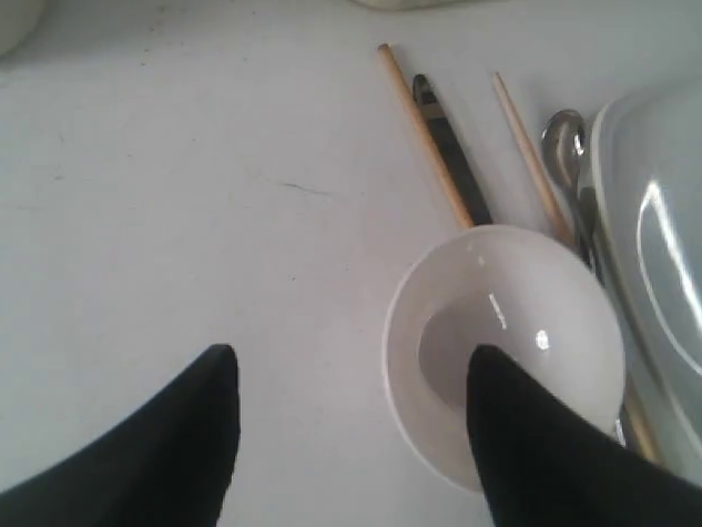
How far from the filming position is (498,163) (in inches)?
12.48

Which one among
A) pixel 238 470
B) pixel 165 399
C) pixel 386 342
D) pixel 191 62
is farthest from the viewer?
pixel 191 62

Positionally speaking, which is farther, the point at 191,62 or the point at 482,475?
the point at 191,62

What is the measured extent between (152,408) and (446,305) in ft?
0.707

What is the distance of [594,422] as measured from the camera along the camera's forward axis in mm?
250

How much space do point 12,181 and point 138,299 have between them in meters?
0.078

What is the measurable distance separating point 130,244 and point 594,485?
23.3 cm

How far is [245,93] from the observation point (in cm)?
28.5

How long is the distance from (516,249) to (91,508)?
0.225 m

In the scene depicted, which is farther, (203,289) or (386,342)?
(203,289)

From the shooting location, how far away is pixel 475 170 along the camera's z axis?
31.2 centimetres

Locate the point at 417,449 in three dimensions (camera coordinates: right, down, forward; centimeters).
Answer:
(2.7, 7.5, 22.5)

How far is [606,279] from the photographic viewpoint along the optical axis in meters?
0.306

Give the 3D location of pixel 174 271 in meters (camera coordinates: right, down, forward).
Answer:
(-0.084, 0.004, 0.260)

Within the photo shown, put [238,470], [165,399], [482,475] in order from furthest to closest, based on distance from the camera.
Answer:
[238,470] > [482,475] > [165,399]

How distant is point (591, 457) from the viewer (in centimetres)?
7.6

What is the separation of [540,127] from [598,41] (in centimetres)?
8.4

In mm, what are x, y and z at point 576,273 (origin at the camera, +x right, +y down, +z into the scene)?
(105, 4, 256)

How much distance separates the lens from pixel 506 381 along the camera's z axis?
99 mm

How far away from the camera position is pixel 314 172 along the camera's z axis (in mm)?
287

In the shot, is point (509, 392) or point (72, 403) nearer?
point (509, 392)

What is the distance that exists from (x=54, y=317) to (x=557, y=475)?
23.0 centimetres

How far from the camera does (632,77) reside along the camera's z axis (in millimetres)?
357
